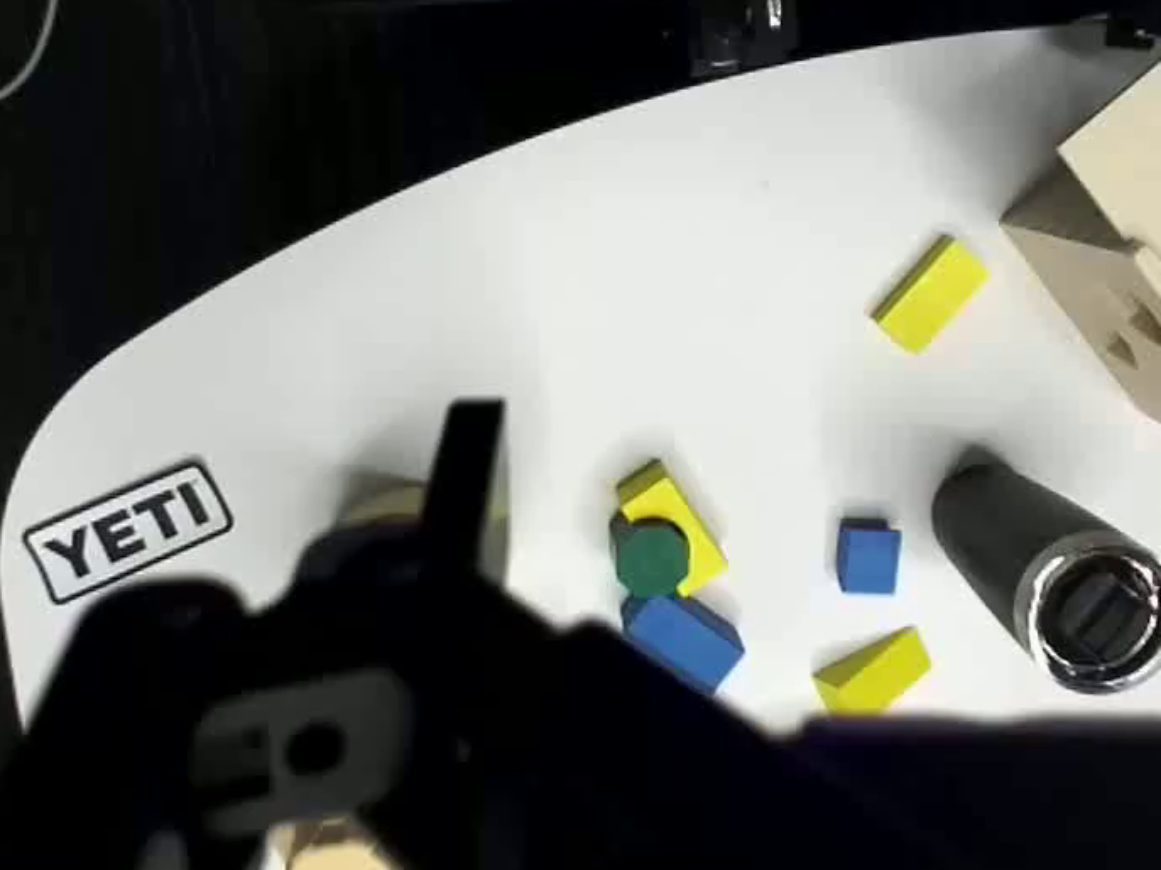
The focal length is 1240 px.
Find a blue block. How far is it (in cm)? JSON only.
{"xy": [680, 634], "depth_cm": 65.7}
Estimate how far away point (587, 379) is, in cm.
63.9
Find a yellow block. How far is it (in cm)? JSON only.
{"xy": [950, 274], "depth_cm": 62.6}
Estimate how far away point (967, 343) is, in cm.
65.1
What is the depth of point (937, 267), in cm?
62.5
